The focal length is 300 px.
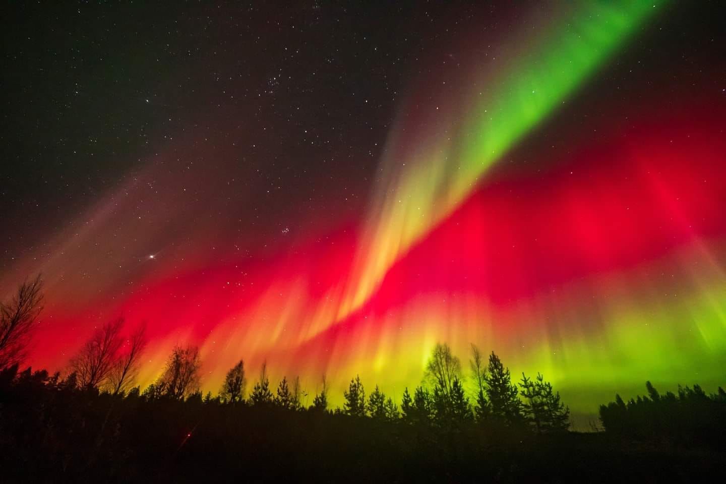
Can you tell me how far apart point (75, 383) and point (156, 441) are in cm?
2428

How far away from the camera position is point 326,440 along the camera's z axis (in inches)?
1240

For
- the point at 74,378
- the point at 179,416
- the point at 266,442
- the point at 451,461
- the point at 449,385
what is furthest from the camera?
the point at 449,385

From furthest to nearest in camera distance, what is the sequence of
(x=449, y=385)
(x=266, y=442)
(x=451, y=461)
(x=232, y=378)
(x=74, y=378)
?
(x=232, y=378) → (x=449, y=385) → (x=74, y=378) → (x=266, y=442) → (x=451, y=461)

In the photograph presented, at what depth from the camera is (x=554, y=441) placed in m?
33.3

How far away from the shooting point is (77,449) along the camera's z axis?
17.0 meters

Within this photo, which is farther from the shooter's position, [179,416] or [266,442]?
[179,416]

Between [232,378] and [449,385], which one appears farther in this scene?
[232,378]

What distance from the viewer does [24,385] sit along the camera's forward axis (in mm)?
29031

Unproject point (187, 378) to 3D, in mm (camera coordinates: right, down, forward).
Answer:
(-36410, 28342, 61594)

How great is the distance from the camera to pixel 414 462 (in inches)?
952

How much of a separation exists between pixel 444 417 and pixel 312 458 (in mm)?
26493

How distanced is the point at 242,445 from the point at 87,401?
2053 centimetres

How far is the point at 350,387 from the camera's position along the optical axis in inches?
2702

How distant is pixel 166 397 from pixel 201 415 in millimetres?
10254

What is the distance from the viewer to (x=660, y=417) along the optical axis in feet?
249

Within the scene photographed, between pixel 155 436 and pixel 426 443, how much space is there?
2576 cm

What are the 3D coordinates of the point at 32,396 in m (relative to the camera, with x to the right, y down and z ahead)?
(-30.79, 14.40, 27.61)

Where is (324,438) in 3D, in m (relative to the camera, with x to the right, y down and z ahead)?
(-4.15, 21.39, 32.28)

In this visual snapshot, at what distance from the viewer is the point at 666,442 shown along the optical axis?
49.1m

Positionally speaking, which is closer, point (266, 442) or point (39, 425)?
point (39, 425)

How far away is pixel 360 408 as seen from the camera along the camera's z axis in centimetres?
6469

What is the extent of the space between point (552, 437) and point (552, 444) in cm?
674
